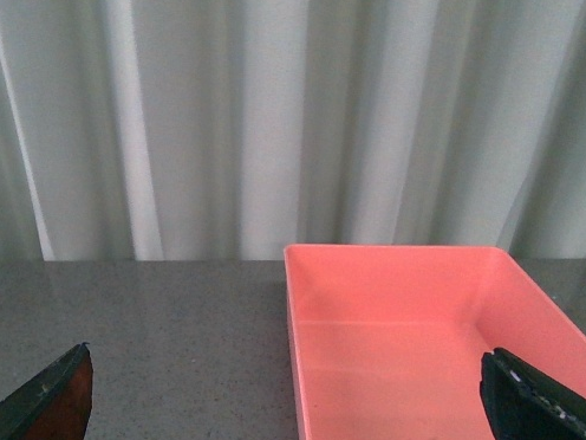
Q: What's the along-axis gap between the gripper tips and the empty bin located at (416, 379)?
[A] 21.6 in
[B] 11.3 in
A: B
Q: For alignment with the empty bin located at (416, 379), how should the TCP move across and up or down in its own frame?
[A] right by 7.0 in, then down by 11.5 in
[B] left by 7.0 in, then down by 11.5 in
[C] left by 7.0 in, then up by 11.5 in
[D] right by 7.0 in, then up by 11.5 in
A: A
